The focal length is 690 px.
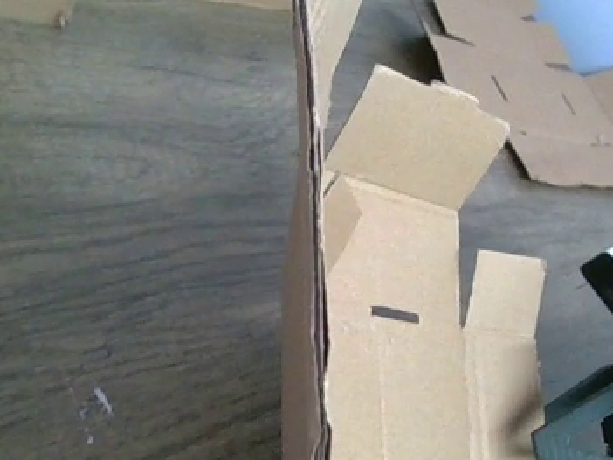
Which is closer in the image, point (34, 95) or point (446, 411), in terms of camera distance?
point (446, 411)

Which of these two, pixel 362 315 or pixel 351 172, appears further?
pixel 351 172

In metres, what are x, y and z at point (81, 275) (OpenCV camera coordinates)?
(-0.097, 0.020, 0.297)

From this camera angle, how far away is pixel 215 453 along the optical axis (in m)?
0.279

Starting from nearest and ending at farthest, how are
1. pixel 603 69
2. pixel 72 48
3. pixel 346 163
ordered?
pixel 346 163
pixel 72 48
pixel 603 69

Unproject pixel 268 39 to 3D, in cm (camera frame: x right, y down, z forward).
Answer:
(-2.6, -12.7, 47.6)

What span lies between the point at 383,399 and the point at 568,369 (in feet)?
0.767

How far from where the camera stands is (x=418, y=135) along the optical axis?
30.4cm

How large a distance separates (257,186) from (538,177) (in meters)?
0.274

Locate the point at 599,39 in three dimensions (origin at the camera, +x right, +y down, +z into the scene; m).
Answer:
(0.328, -0.211, 0.780)

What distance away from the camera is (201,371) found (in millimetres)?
299

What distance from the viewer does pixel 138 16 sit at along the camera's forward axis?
16.45 inches

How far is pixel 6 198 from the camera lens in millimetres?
299

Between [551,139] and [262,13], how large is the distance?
28.7 centimetres

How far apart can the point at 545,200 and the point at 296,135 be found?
23.7 cm

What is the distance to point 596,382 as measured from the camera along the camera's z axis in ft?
1.152

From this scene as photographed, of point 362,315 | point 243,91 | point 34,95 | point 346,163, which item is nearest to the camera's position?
point 362,315

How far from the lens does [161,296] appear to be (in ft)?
1.022

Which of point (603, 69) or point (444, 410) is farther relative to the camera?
point (603, 69)

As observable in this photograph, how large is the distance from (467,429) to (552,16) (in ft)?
2.183

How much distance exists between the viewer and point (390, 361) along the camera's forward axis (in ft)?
0.884

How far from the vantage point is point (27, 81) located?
0.344m

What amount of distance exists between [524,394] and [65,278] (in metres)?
0.218
